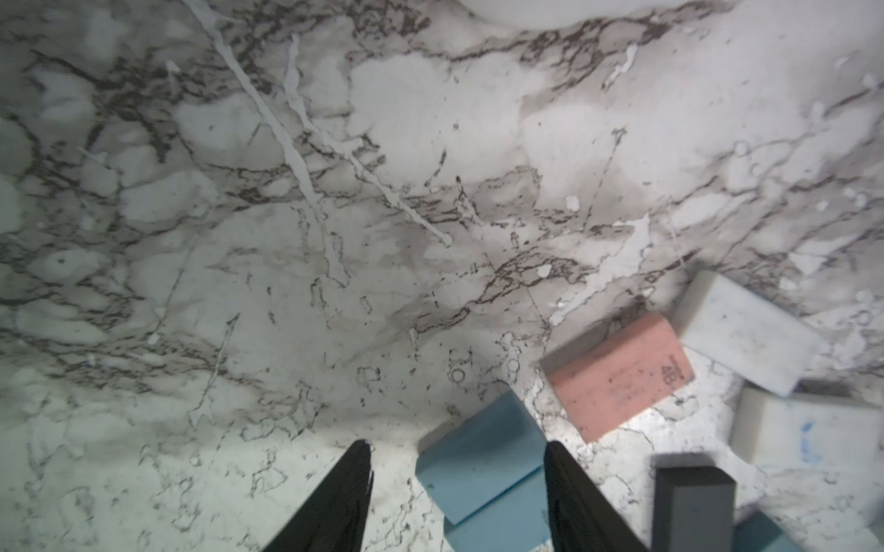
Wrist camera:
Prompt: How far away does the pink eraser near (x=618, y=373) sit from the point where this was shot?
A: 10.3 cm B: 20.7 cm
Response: A

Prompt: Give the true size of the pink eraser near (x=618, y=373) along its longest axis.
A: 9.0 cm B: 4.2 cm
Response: B

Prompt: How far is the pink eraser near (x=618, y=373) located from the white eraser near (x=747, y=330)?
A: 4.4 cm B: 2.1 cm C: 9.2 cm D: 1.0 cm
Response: A

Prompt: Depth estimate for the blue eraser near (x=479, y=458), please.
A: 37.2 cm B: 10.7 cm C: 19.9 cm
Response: B

